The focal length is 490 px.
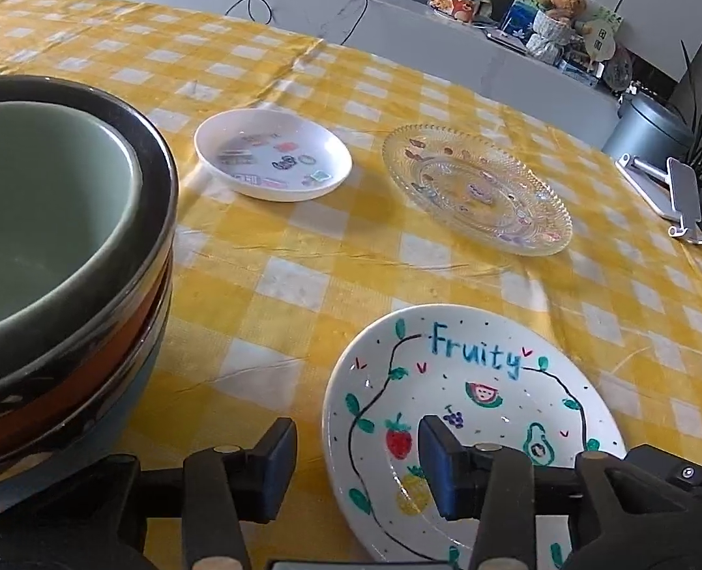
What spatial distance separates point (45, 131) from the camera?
0.119 m

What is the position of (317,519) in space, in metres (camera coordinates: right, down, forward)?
(-0.012, 0.081, 0.155)

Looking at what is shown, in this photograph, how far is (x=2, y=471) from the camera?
0.228 ft

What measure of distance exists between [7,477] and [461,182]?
336mm

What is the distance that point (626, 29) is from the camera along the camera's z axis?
1431 millimetres

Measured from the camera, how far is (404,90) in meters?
0.467

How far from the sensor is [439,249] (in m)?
0.287

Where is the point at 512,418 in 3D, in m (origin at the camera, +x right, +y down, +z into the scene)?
(0.072, 0.059, 0.204)

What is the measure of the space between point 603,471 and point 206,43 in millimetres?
487

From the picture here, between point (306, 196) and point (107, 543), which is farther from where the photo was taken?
point (306, 196)

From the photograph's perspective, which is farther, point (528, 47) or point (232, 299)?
point (528, 47)

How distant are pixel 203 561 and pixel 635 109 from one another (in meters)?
1.652

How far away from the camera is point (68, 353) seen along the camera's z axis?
0.245ft

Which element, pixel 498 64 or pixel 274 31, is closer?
pixel 274 31

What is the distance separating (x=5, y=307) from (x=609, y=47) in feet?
6.212

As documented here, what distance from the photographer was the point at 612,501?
0.071 m

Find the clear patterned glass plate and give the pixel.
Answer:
(477, 187)

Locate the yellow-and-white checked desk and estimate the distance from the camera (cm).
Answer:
(294, 282), 23.3 cm

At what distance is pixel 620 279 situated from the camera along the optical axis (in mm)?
337
